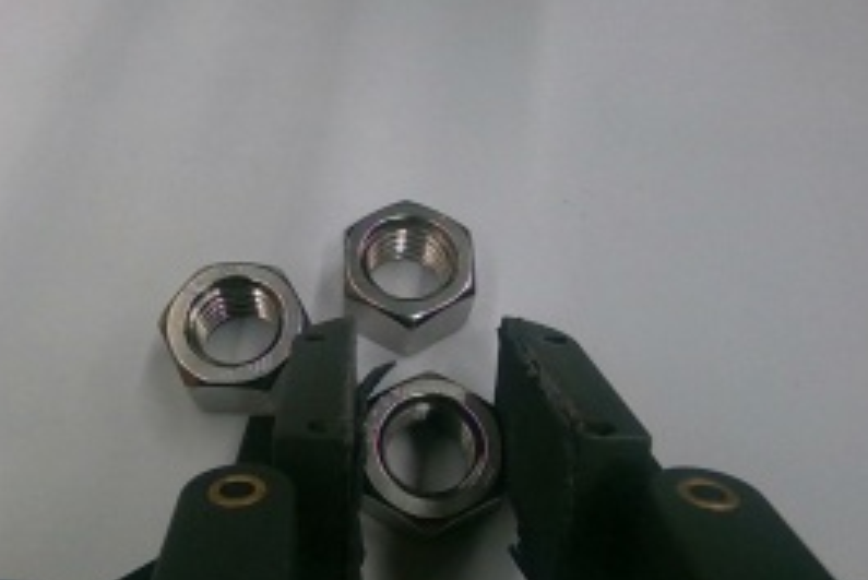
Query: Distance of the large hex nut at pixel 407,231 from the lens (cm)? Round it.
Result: 12
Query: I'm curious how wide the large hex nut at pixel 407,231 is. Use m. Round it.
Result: 0.02
